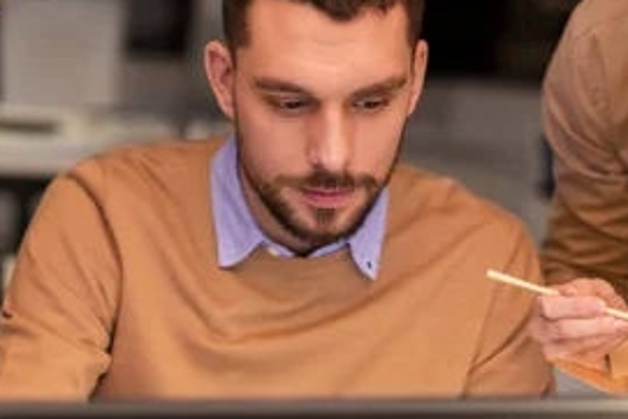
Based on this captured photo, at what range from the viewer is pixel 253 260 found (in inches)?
70.9

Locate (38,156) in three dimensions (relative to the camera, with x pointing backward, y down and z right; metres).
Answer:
(-4.69, -0.14, -0.74)

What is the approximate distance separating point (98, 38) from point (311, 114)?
4.95 meters

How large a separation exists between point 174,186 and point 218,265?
4.1 inches

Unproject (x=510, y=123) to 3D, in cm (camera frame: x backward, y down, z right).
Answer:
(-816, -40, 92)

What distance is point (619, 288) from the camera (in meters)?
2.08

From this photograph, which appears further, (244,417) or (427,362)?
(427,362)

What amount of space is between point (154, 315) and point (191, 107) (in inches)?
189

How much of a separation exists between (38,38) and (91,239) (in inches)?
190

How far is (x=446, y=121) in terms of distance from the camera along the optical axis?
8343mm

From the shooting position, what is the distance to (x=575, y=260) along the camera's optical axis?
207 cm

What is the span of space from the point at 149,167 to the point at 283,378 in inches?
10.7

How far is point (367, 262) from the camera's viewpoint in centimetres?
181

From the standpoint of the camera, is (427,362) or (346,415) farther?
(427,362)

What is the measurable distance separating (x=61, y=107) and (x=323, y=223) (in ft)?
15.3

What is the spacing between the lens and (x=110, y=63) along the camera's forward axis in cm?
655

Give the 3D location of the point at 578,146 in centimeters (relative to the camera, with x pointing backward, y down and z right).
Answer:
(-204, -7, 31)

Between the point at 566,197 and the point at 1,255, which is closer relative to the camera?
the point at 566,197

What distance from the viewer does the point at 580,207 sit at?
2067 millimetres

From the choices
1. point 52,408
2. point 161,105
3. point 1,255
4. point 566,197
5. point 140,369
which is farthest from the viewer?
point 161,105

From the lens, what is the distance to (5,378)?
1645 millimetres

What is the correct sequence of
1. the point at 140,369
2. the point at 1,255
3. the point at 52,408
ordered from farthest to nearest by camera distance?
the point at 1,255 > the point at 140,369 > the point at 52,408

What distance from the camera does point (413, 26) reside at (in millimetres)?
1747
